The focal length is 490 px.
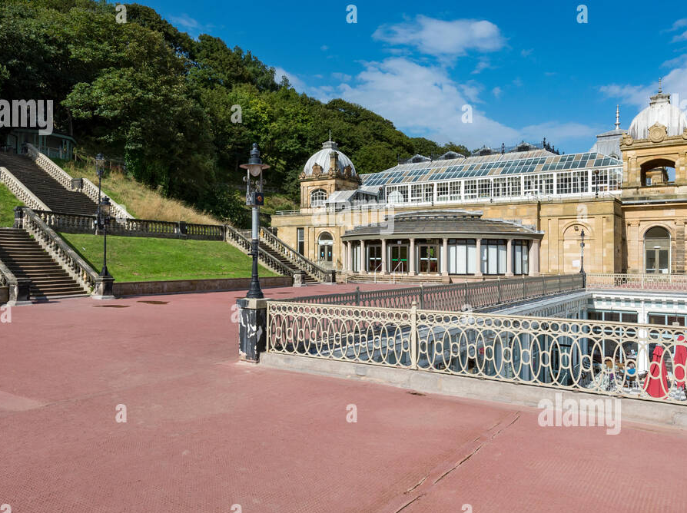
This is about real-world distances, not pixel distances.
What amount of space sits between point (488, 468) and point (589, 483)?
913mm

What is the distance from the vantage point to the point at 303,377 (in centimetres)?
862

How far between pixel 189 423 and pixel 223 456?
123 centimetres

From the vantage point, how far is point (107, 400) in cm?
703

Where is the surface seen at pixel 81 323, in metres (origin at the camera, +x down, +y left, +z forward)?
(1.91, 7.49, 14.07)

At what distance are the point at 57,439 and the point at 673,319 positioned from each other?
30.8m

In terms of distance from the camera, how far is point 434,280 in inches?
1275

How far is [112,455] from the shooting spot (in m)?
5.09

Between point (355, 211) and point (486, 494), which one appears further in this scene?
point (355, 211)

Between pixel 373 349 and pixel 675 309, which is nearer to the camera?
pixel 373 349

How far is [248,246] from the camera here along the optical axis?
33.5 metres

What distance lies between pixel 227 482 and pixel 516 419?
3.84 meters

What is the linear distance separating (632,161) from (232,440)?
43706 millimetres

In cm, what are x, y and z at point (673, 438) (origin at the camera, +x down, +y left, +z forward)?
(214, -388, 567)

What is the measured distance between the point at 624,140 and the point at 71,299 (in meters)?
41.5

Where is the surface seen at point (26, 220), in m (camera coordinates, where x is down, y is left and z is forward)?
(-1.83, 15.74, 24.46)

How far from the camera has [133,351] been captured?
34.4ft

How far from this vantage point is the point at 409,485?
4462 mm

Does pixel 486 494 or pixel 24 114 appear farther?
pixel 24 114

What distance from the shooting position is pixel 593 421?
6.25 metres

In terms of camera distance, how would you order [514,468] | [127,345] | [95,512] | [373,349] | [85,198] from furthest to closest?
[85,198]
[127,345]
[373,349]
[514,468]
[95,512]

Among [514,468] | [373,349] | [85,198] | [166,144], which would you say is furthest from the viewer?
[166,144]

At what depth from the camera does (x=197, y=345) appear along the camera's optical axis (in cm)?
1119
